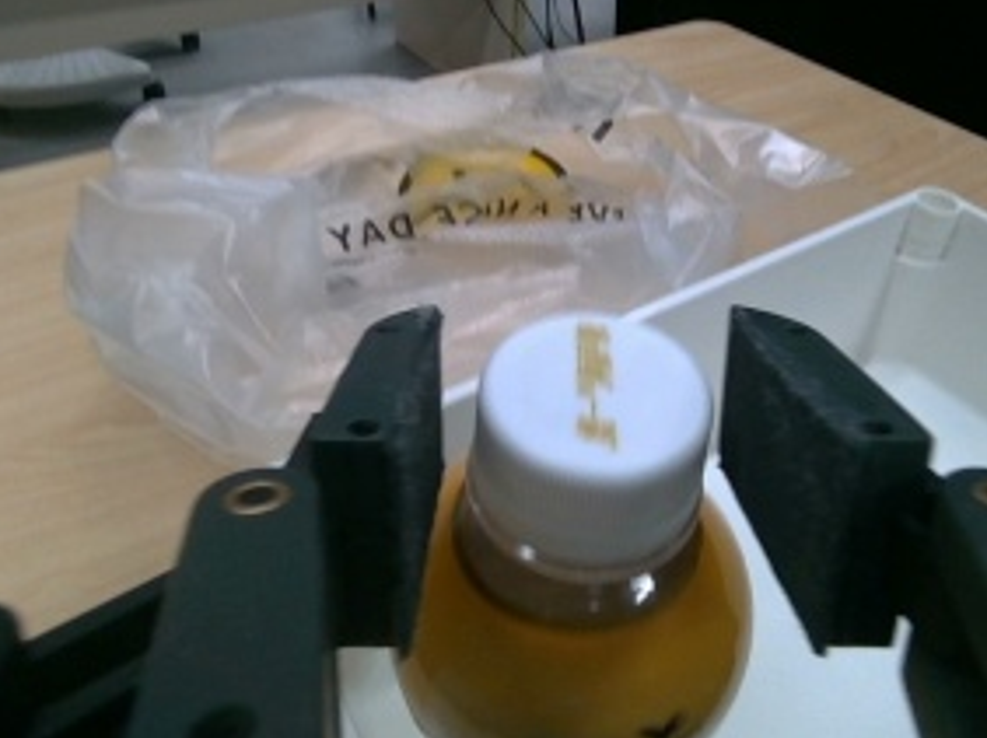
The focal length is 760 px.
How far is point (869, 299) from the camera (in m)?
0.32
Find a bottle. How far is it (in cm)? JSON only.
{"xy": [582, 620], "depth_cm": 8.2}
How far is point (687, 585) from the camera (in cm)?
8.7
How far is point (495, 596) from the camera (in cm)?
8.4
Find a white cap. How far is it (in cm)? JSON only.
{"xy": [593, 389], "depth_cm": 8.1}
